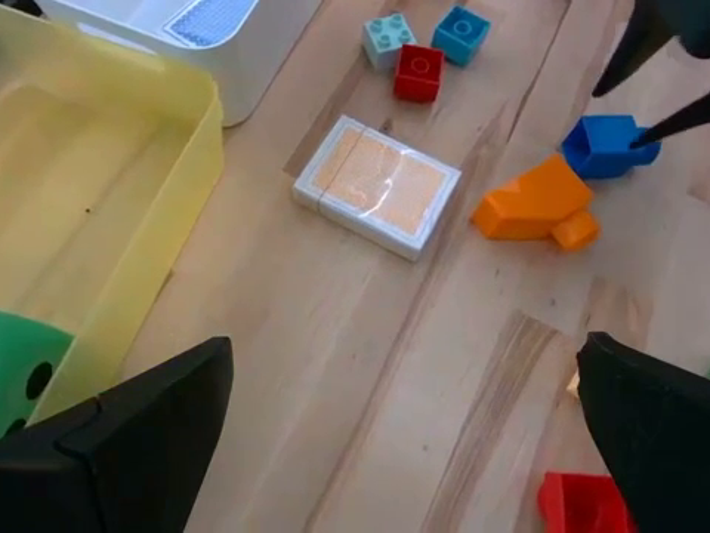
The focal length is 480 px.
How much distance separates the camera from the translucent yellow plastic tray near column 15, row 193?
Approximately 31.0 centimetres.
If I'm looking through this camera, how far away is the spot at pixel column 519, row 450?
Approximately 27.3 centimetres.
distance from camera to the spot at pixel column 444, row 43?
Approximately 36.0 centimetres.
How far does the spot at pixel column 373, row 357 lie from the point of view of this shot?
Approximately 28.8 centimetres.
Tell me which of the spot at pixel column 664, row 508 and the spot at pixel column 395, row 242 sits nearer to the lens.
The spot at pixel column 664, row 508.
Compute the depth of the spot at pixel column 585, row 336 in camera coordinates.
Approximately 30.0 centimetres.
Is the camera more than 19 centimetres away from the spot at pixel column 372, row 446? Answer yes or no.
Yes.
